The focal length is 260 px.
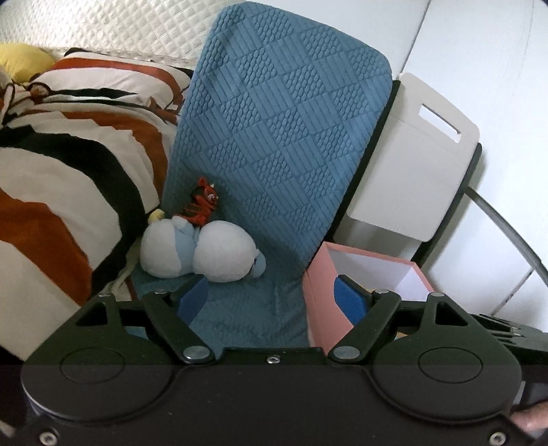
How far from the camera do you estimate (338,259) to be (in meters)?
0.603

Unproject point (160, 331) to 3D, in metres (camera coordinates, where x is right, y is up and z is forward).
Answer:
(-0.036, -0.034, 0.069)

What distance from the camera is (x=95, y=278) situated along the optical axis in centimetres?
34.7

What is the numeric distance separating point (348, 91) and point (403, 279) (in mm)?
539

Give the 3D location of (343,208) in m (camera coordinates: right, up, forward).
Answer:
(0.152, 0.034, 0.560)

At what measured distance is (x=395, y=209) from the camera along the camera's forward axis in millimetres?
575

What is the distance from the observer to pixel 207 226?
492 mm

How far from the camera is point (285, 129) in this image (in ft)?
1.570

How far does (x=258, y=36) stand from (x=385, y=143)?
345 mm

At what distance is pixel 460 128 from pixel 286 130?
449mm

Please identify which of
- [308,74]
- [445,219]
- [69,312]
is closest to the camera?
[69,312]

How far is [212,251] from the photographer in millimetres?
470

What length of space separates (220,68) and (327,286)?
0.488 m

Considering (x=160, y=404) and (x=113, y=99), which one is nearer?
(x=160, y=404)

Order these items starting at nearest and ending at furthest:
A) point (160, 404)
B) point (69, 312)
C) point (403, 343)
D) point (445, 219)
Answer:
point (160, 404) → point (403, 343) → point (69, 312) → point (445, 219)

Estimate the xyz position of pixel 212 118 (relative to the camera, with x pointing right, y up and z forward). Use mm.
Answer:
(-125, 209, 469)

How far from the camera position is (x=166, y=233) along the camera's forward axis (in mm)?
448

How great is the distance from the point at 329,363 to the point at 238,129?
1.579 feet

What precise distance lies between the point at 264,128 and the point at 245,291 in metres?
0.338

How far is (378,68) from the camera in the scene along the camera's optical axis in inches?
16.43

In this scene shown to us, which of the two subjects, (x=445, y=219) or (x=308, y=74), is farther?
(x=445, y=219)

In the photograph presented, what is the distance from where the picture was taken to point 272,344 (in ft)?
1.467

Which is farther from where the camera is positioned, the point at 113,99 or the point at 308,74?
the point at 113,99
